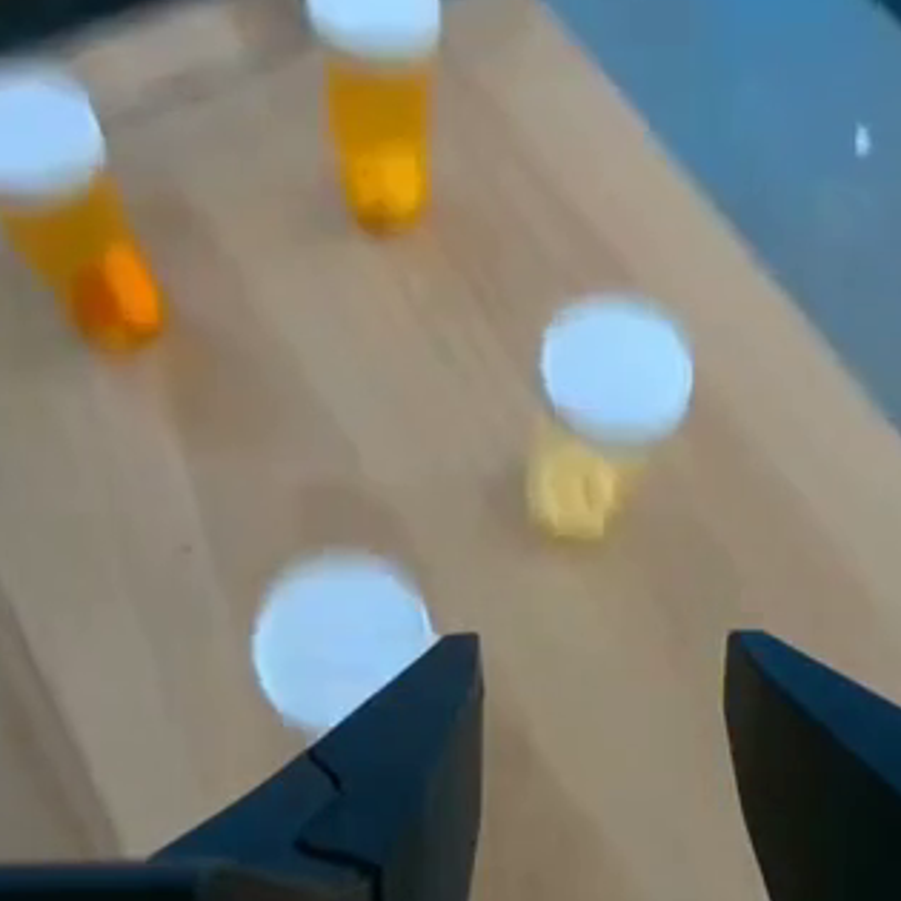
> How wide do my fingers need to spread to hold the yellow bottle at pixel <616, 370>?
Roughly 0.021m
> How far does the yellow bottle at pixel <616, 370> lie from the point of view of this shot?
Roughly 0.157m
